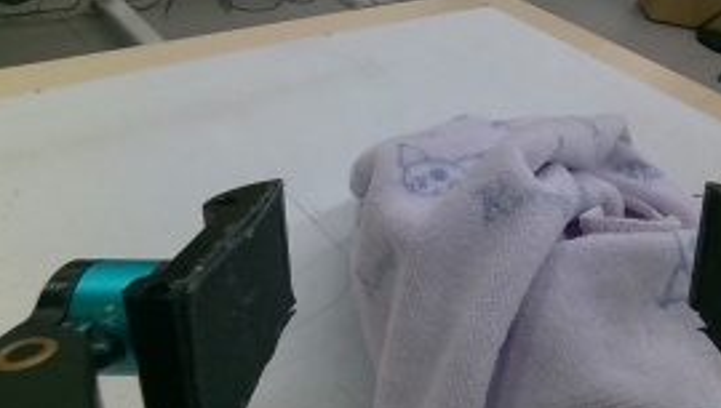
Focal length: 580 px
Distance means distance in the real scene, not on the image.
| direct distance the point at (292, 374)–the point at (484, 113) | 9.4 inches |
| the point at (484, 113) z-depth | 15.4 inches |
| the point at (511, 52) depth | 18.8 inches |
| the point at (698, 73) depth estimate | 82.2 inches |
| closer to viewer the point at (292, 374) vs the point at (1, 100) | the point at (292, 374) |
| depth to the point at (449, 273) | 5.6 inches |
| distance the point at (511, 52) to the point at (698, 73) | 80.1 inches |
